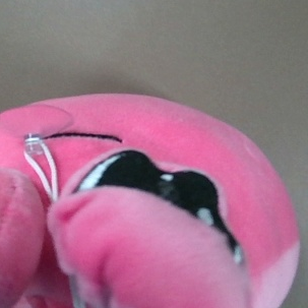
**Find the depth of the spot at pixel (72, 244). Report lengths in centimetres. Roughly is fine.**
11 cm.

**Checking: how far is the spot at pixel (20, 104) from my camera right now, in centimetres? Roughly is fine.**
25 cm.

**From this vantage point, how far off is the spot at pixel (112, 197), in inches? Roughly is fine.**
5 in.

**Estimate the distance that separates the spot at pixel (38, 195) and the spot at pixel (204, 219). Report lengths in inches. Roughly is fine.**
2 in.

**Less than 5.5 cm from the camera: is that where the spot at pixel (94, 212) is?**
No.

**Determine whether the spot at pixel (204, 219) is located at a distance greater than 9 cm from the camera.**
Yes.

